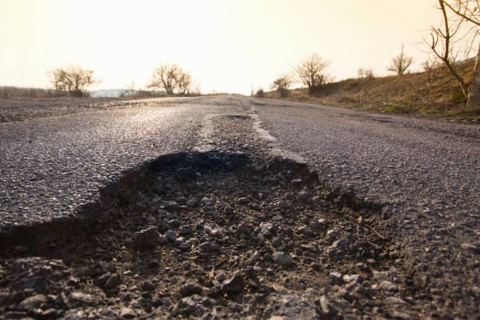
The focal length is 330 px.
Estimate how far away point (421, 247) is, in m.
0.571
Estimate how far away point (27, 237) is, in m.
0.575
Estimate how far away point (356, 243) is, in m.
0.582
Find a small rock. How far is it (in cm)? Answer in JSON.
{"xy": [145, 237], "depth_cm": 58.5}
